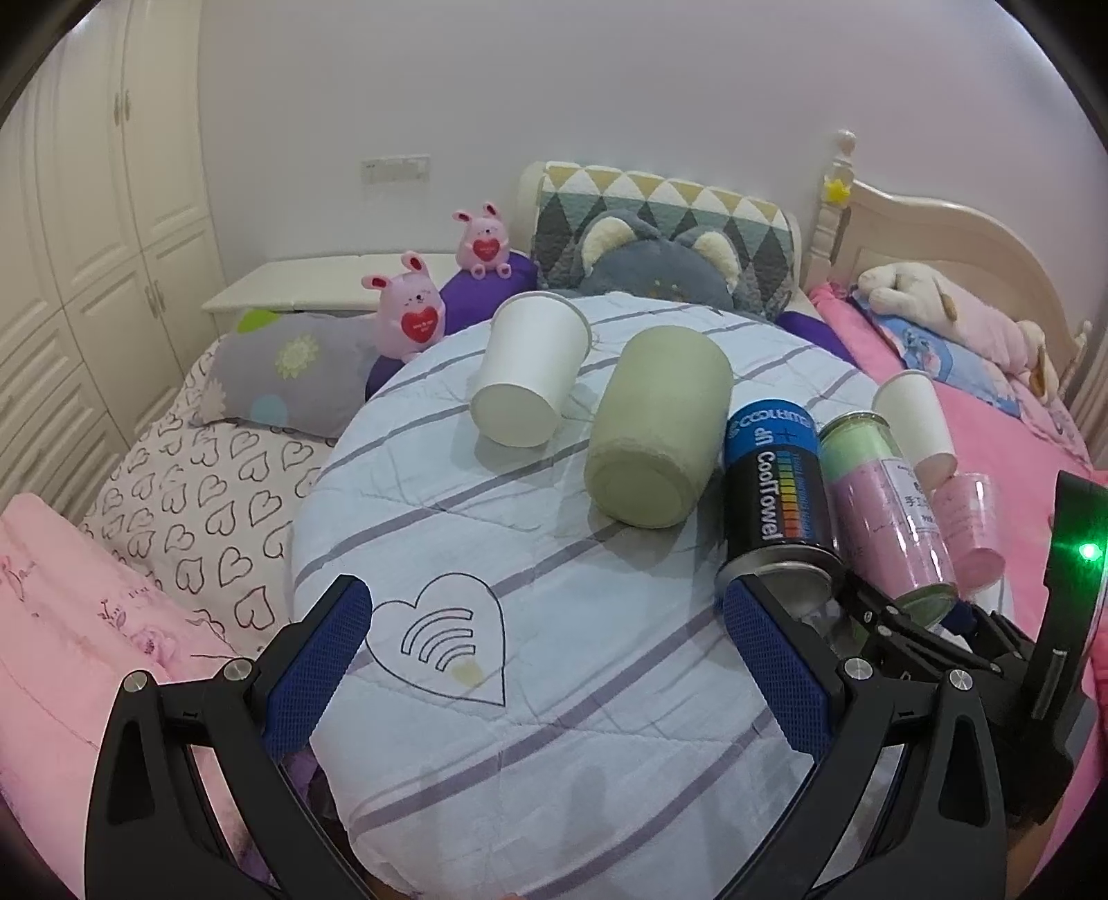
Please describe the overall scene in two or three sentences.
The photo shows a bedroom in which a round surface covered with a pale, striped cloth holds several cups and cylindrical containers. Pink bedding, soft toys, and a bed with a cream headboard surround it, and tall cream cabinets stand on the left. Black gripper fingers with blue pads extend into the foreground.
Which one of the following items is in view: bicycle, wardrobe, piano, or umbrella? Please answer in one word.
Wardrobe
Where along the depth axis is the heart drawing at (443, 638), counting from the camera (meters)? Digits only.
0.169
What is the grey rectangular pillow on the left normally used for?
Supporting the head while resting
